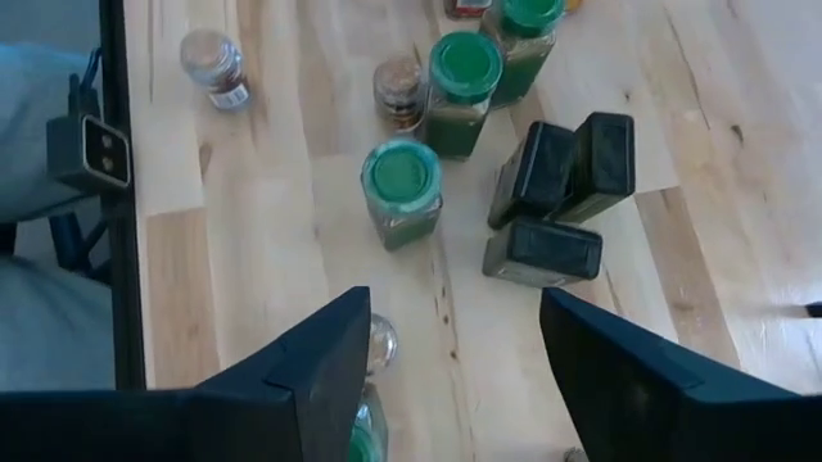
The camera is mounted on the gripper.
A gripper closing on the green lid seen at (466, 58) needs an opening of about 0.043 meters.
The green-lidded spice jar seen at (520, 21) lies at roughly 0.262 meters from the camera.
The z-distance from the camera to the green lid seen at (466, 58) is 0.255 meters.
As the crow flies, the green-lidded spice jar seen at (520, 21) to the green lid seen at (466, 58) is 0.045 meters.
